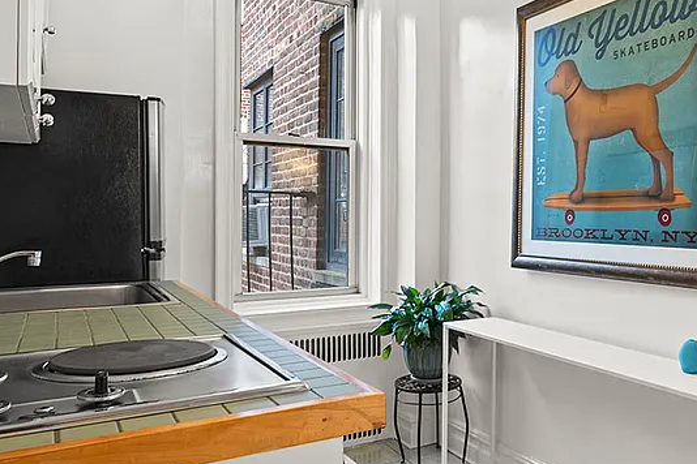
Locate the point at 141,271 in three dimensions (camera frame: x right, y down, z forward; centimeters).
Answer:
(-74, 15, 282)

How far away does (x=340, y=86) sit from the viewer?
3.86 m

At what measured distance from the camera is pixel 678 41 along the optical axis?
2.02 m

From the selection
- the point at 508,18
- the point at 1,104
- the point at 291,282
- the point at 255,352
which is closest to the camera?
the point at 255,352

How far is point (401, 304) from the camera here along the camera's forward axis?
3478 mm

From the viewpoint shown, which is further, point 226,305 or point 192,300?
point 226,305

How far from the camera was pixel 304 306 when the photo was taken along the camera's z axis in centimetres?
359

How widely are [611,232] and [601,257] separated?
105 millimetres

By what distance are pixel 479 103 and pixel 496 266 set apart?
2.56 feet

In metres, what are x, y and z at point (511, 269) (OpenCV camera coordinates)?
(0.72, 0.16, 2.93)

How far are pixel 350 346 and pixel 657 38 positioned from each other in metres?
2.16

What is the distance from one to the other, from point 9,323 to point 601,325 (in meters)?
1.82

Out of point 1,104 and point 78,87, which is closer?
point 1,104

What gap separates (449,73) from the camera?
345 centimetres

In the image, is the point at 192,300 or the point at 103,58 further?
the point at 103,58

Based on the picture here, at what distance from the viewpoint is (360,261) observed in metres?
3.82

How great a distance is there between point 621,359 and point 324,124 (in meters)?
2.22

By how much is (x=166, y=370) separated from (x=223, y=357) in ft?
0.50

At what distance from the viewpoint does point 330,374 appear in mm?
1264

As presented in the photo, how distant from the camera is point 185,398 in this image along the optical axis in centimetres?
113

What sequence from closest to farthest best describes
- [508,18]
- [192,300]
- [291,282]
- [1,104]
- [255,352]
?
[255,352] → [1,104] → [192,300] → [508,18] → [291,282]

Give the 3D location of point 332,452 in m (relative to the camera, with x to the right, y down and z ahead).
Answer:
(-0.02, 0.35, 1.11)

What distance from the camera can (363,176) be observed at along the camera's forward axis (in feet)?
12.5
